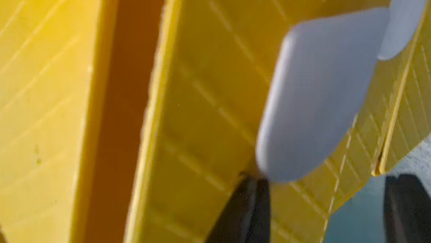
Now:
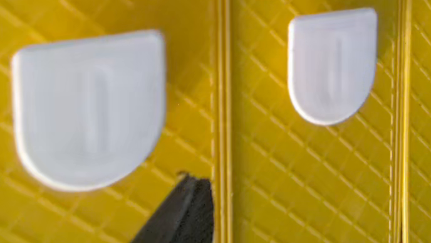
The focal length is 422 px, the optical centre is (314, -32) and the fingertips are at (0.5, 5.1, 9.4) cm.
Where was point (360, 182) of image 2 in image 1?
[373, 106]
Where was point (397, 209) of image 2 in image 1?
[386, 127]
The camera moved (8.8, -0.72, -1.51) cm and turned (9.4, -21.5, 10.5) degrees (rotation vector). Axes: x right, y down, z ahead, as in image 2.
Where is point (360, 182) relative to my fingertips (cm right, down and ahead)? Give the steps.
Match in image 1: (373, 106)
Lens distortion: small
With the camera's turn undone = (373, 106) rotated by (-9.4, 21.5, -10.5) degrees = (604, 184)
Disparity in x = 604 - 360 = 244 px
Pixels from centre = 604 - 314 = 290 px
Depth = (focal length * move right - pixels from centre * move ahead) / disparity = (422 * 8.8 - 290 * (-1.51)) / 244 = (3713.6 - (-437.9)) / 244 = 4151.5 / 244 = 17.0 cm
Right of the camera: about 1.9 cm
Down from the camera: about 8.0 cm
From the fingertips = (right, down, depth) - fingertips = (1.9, 8.0, 17.0) - (0.5, 5.1, 9.4) = (1.4, 2.9, 7.6) cm
Would the fingertips close on that exact spot? no
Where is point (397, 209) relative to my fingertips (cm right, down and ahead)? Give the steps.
Match in image 1: (386, 127)
Lens distortion: small
With the camera's turn undone = (386, 127) rotated by (-9.4, 21.5, -10.5) degrees = (630, 212)
Disparity in x = 630 - 397 = 233 px
Pixels from centre = 630 - 314 = 316 px
Depth = (focal length * move right - pixels from centre * move ahead) / disparity = (422 * 8.8 - 316 * (-1.51)) / 233 = (3713.6 - (-477.16)) / 233 = 4190.76 / 233 = 18.0 cm
Right of the camera: about 3.6 cm
Down from the camera: about 9.6 cm
From the fingertips = (right, down, depth) - fingertips = (3.6, 9.6, 18.0) - (0.5, 5.1, 9.4) = (3.1, 4.5, 8.6) cm
Would the fingertips close on that exact spot? no
